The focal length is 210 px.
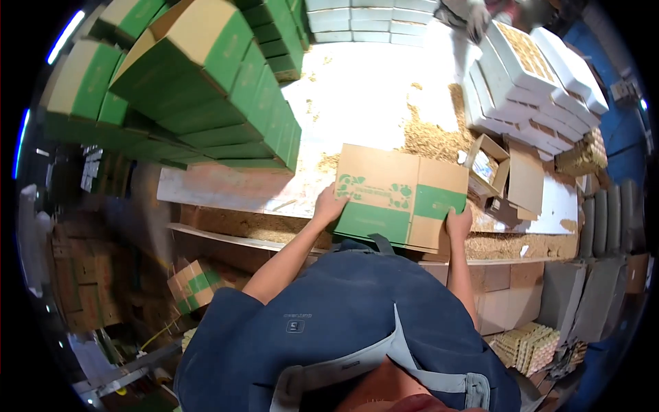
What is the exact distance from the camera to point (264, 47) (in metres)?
0.55

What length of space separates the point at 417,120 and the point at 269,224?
2.482 feet

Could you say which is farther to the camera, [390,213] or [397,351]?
[390,213]

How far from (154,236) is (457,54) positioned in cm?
281.7

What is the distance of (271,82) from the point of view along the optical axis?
1.549ft

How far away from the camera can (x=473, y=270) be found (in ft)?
3.86

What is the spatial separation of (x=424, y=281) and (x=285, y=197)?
588 mm

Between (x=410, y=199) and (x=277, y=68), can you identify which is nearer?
(x=410, y=199)

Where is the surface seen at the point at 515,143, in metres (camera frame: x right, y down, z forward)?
(0.703, -0.240, 0.592)

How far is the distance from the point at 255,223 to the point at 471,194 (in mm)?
926

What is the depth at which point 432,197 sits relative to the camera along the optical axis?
0.60 meters

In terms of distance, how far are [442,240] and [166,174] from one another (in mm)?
1246

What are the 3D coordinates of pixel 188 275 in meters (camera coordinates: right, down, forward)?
(-0.923, 0.443, 1.001)

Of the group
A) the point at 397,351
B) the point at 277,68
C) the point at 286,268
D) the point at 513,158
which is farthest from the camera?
the point at 277,68

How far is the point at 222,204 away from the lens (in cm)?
77.5

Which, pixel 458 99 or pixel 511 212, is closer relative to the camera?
pixel 511 212

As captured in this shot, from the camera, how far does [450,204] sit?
59.7cm

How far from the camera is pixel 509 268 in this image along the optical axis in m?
1.14

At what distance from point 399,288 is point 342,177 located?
0.44 m

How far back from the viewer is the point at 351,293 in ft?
0.78

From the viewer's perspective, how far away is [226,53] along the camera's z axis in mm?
269

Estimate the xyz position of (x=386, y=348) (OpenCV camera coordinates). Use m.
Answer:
(0.045, 0.136, 0.161)

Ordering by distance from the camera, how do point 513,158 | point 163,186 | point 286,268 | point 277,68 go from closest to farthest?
point 286,268 → point 513,158 → point 277,68 → point 163,186
